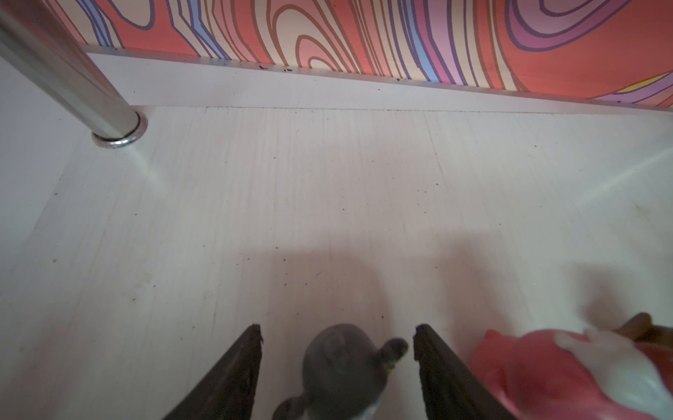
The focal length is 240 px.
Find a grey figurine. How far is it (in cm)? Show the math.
Location: (341, 367)
Edges: (302, 361), (379, 400)
Apparent span = √((379 - 302)² + (400 - 361)²) = 86 px
True span ≈ 2.7 cm
Distance = focal length × true span / apparent span = 240 × 2.7 / 86 = 7.5 cm
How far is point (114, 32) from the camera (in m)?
0.29
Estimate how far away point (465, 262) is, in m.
0.14
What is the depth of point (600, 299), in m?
0.13
